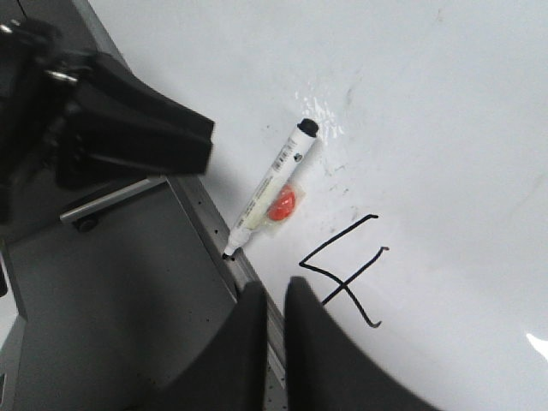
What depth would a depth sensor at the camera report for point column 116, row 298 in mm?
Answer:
Somewhere near 1227 millimetres.
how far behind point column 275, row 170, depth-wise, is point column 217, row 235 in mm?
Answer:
About 59 millimetres.
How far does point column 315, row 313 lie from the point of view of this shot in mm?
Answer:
The depth is 91 millimetres.
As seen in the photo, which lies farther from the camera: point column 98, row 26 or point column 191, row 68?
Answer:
I'd go with point column 98, row 26.
